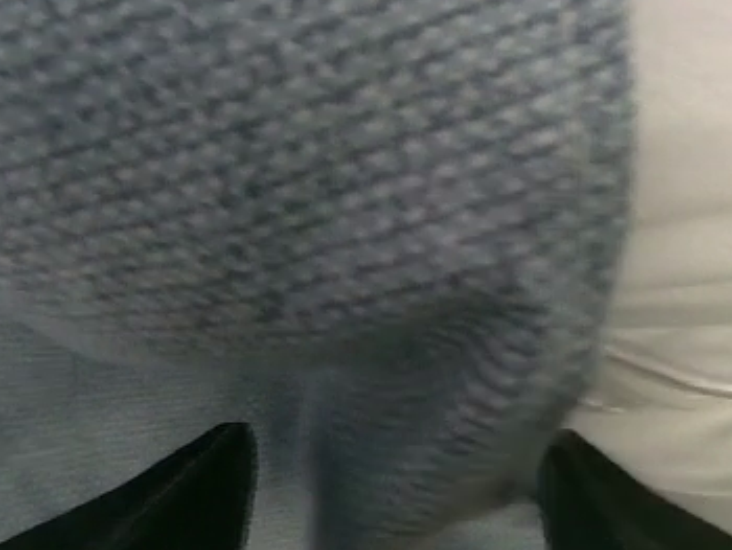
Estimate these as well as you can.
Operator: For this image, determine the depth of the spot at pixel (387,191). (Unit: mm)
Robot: 75 millimetres
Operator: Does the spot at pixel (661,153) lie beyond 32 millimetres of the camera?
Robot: Yes
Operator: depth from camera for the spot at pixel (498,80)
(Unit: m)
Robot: 0.071 metres
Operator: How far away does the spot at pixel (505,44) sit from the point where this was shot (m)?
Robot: 0.070 metres
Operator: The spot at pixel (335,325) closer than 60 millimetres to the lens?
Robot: No
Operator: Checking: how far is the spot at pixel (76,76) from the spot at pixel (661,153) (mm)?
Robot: 55 millimetres
